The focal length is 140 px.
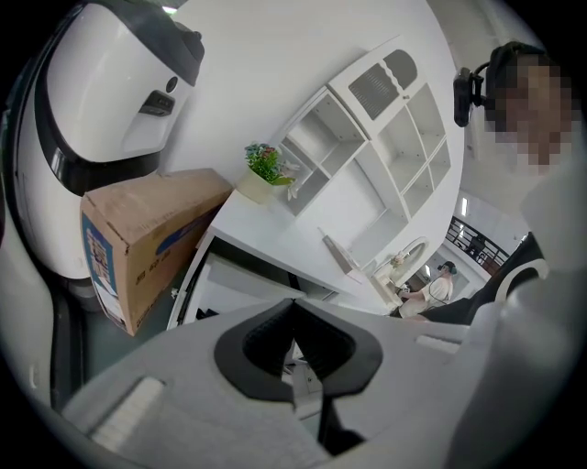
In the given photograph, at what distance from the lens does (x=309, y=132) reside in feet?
2.265

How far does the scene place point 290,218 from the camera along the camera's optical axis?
0.626 meters

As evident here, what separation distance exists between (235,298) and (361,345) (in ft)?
1.276

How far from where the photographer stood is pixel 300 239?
19.67 inches

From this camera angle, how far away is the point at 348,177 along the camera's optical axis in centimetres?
87.6

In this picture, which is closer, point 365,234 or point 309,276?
point 309,276

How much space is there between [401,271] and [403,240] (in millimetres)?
780

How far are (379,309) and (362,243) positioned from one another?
60.7cm

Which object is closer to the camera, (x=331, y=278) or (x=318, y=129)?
(x=331, y=278)

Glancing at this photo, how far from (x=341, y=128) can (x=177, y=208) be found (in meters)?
0.772

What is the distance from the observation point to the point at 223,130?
587mm

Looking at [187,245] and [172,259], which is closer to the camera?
[172,259]

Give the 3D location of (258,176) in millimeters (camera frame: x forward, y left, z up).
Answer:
(418, 117, 183)

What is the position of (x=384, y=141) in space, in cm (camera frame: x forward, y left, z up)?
(77.0, -63.8, 65.2)

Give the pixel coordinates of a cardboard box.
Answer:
(138,241)

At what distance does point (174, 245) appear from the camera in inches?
13.47

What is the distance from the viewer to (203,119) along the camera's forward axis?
53.2 cm

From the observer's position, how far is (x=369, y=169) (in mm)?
779
